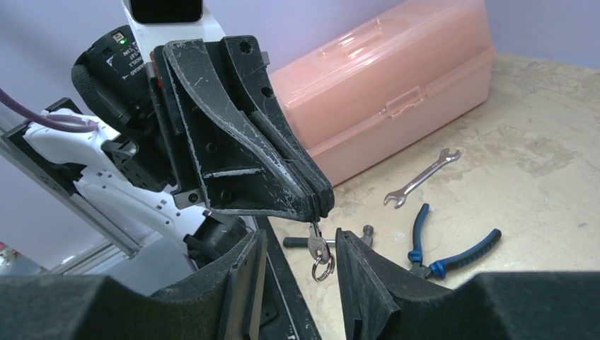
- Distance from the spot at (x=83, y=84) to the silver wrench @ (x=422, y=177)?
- 510 mm.
